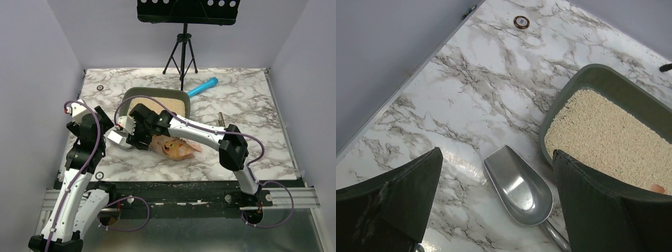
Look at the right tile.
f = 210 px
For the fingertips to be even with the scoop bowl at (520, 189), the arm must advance 7 centimeters.
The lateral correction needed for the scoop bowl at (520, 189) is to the right.
